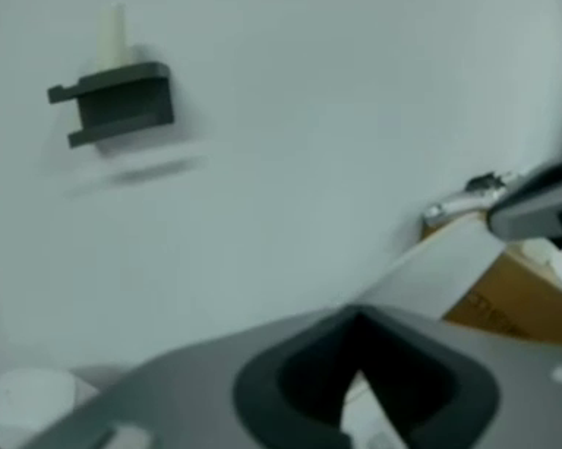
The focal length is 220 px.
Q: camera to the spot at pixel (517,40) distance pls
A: 0.370 m
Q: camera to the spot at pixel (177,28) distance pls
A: 0.288 m
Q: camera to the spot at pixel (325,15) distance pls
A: 0.314 m
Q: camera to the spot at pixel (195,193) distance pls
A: 0.451 m
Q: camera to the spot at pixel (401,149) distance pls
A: 0.531 m
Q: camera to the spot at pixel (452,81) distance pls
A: 0.442 m
